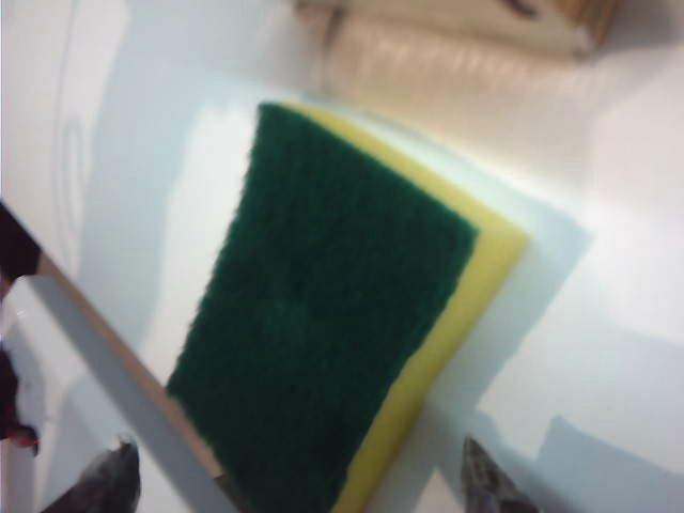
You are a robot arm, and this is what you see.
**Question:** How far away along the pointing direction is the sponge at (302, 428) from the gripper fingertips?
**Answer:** 0.023 m

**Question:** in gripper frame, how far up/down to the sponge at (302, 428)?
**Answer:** down by 0.024 m

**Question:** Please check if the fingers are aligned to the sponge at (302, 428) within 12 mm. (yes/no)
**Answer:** no

